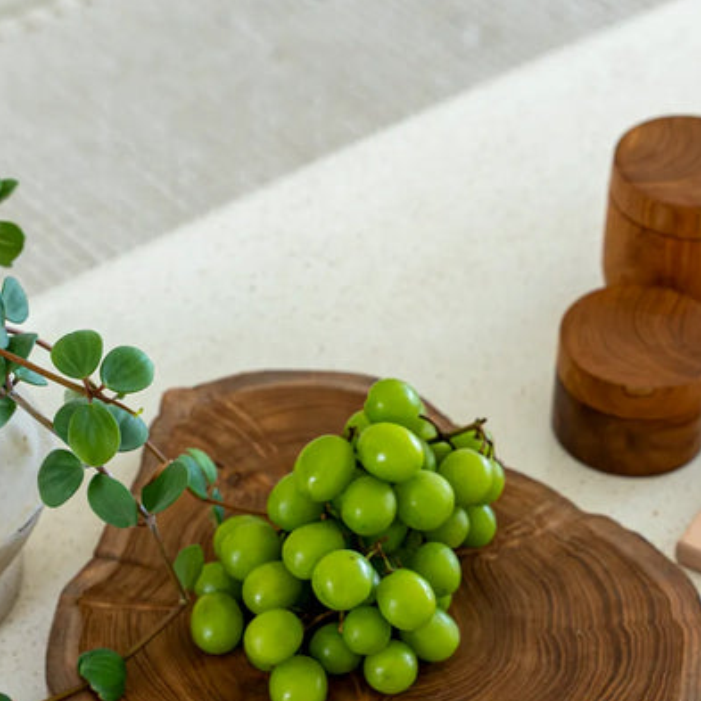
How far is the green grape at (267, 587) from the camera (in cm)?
79.2
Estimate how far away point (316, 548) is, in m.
0.78
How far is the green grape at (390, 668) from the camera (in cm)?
79.5
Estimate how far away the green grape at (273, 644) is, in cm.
78.3
